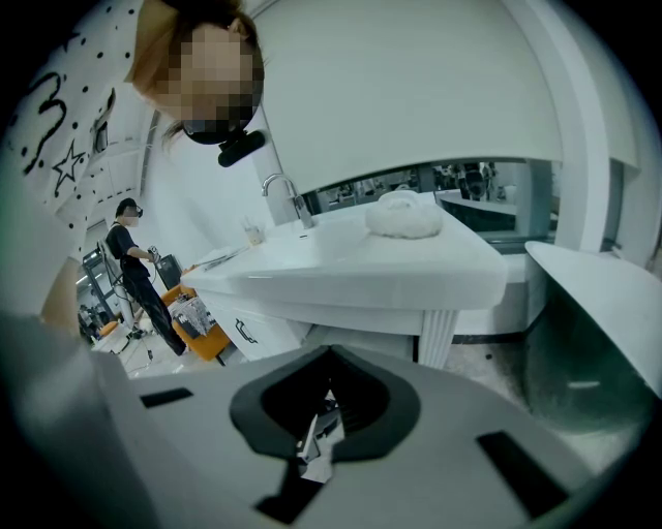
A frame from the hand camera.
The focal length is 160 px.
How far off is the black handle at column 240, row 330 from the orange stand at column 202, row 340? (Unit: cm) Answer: 63.6
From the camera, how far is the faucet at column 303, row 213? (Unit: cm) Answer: 60.4
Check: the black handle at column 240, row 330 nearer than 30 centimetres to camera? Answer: No
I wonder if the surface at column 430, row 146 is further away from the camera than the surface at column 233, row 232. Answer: No
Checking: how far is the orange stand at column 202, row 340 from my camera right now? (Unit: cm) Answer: 81.2
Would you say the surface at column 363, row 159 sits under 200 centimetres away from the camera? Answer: Yes
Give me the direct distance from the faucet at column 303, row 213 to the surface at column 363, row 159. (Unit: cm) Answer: 38.8
